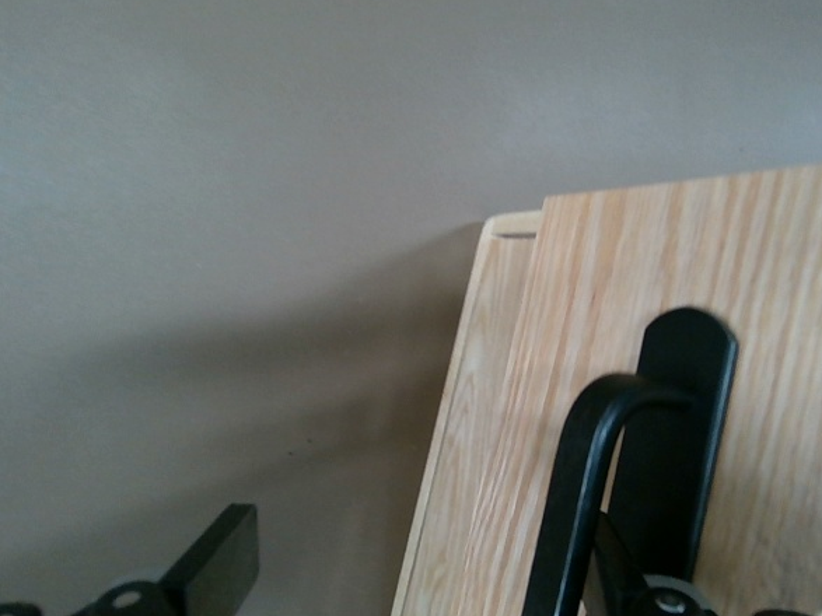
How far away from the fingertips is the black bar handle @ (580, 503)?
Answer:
Around 0.055 m to the black bar handle @ (580, 503).
